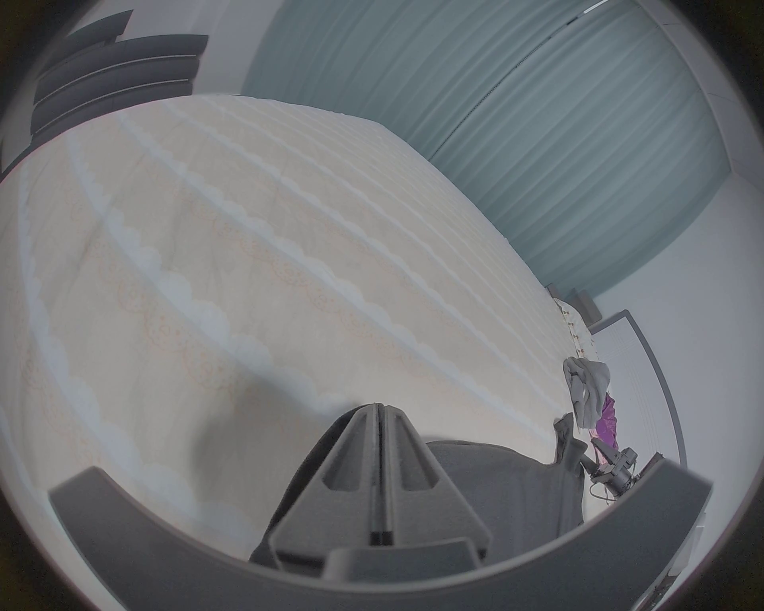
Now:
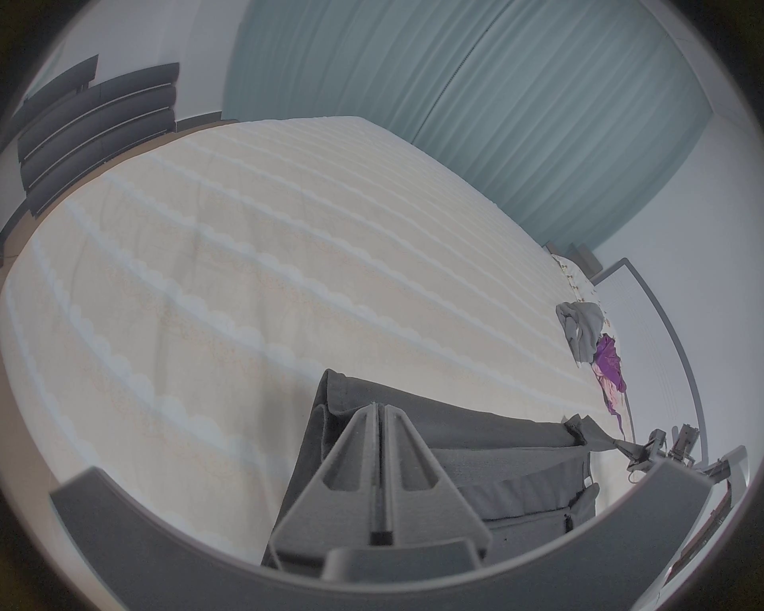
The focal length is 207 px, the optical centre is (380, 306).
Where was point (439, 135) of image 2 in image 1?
[458, 157]
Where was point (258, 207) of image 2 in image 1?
[204, 191]
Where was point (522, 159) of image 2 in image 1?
[539, 196]
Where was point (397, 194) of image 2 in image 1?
[411, 208]
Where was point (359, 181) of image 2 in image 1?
[366, 182]
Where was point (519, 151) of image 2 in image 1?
[536, 187]
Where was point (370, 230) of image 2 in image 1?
[369, 251]
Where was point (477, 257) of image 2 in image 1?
[497, 303]
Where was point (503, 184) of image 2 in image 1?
[516, 218]
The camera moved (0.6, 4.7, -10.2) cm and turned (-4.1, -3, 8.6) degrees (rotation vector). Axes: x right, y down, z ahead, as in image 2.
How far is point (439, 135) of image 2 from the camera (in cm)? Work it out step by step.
Match in image 1: (458, 157)
Lens distortion: too large to triangulate
Depth ≈ 105.5 cm
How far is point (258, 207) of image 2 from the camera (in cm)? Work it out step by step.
Match in image 1: (204, 191)
Lens distortion: too large to triangulate
Depth ≈ 22.6 cm
